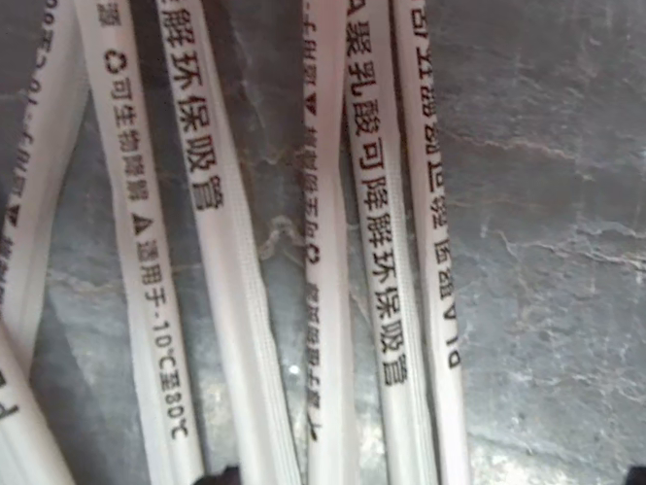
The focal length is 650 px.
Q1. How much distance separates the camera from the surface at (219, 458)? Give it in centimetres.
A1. 15.8 cm.

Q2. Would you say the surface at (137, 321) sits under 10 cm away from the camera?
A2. No.

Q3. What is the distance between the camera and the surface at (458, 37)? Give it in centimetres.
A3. 13.6 cm.

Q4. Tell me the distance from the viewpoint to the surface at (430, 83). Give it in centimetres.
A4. 13.2 cm.

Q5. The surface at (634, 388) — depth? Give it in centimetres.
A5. 16.2 cm.

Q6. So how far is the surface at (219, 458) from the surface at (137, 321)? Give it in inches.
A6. 1.5 in.

